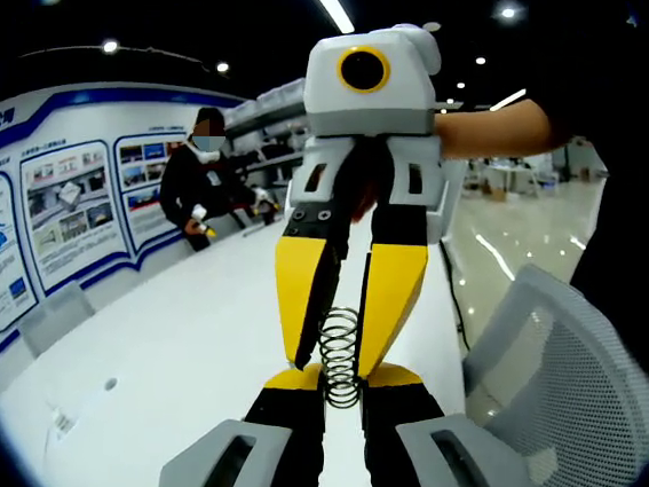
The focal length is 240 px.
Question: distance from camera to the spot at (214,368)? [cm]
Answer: Roughly 35.1 centimeters.

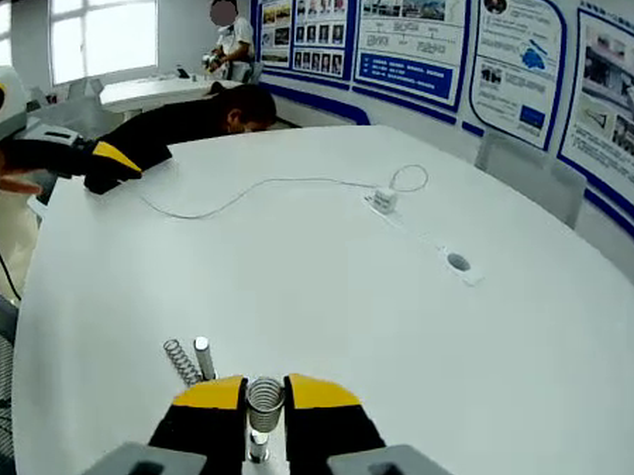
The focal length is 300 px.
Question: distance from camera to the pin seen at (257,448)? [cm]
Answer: Roughly 15.2 centimeters.

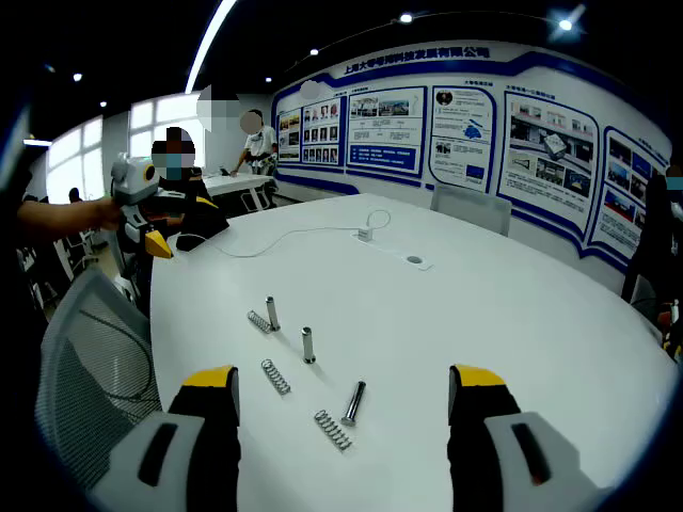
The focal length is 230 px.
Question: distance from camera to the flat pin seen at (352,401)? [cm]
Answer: Roughly 22.0 centimeters.

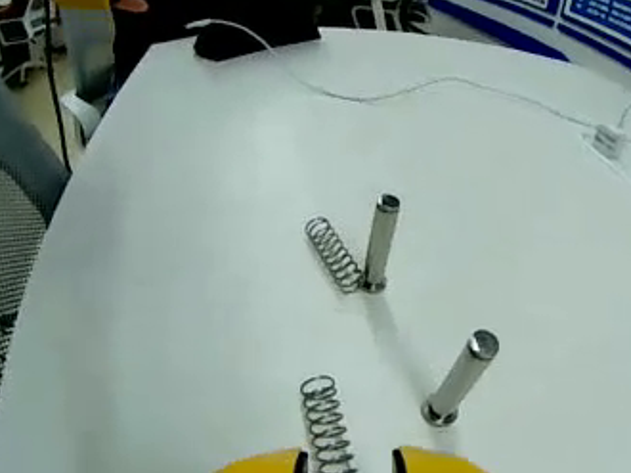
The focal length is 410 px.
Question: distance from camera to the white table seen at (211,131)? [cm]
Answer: Roughly 36.1 centimeters.

